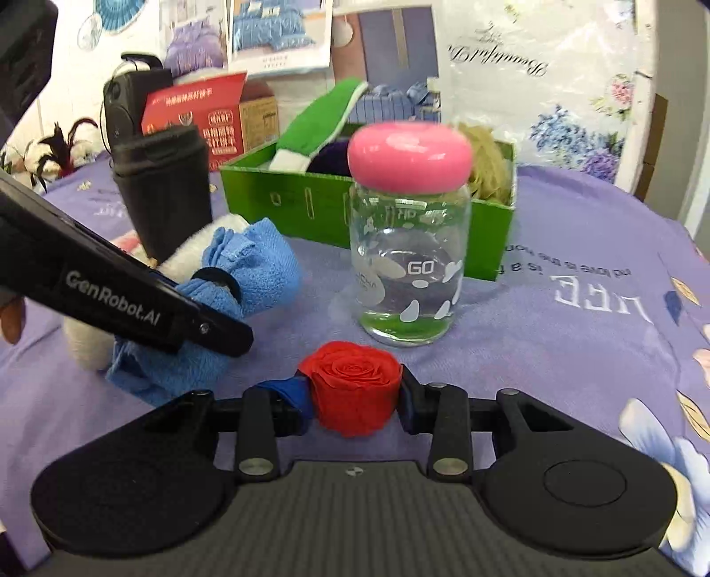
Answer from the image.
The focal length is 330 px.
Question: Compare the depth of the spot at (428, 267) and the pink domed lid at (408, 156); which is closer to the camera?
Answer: the pink domed lid at (408, 156)

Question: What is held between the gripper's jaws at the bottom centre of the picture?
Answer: A red artificial rose

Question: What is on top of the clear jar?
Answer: A pink domed lid

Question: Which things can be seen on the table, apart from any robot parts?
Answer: Red rose, clear jar, green box, blue cloth, white fluffy item, black cup, red box, black speaker-like device

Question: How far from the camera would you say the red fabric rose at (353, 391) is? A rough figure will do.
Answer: ~4 in

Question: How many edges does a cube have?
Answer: 12

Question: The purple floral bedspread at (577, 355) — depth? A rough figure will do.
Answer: ~7 in

